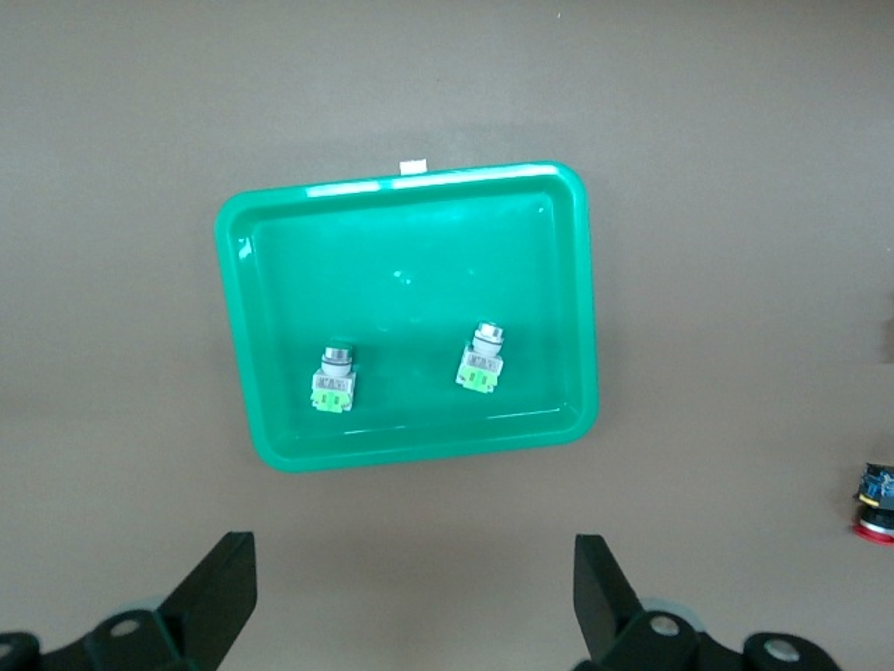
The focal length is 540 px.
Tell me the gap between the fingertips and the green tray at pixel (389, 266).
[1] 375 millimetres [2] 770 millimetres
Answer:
[1] 375 millimetres
